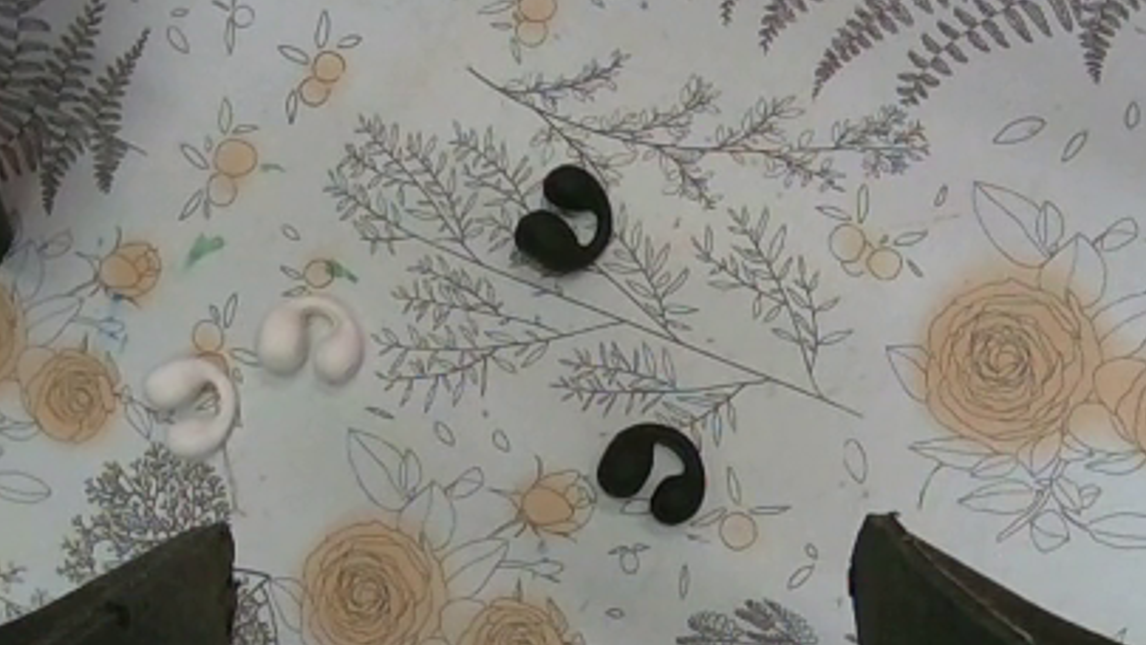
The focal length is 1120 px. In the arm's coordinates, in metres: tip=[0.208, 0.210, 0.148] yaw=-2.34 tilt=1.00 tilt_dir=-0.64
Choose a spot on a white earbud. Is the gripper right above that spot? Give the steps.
White earbud: at (284, 340)
Going straight down, the gripper lands at: (659, 545)
Gap right in the image ≈ -0.098 m
Gap up in the image ≈ 0.054 m
Image right, in the arm's axes = (cos(yaw), sin(yaw)) = (cos(-2.34), sin(-2.34)) = (-0.696, -0.718)
Image up, in the arm's axes = (-sin(yaw), cos(yaw)) = (0.718, -0.696)
Move = gap right · image right + gap up · image up = -0.098 · (-0.696, -0.718) + 0.054 · (0.718, -0.696) = (0.107, 0.033) m
Target = tip + move = (0.208, 0.210) + (0.107, 0.033) = (0.315, 0.243) m
Distance to move = √(0.107² + 0.033²) = 0.112 m
Lined up (within 0.02 m)? 0.112 ≥ 0.02, so no
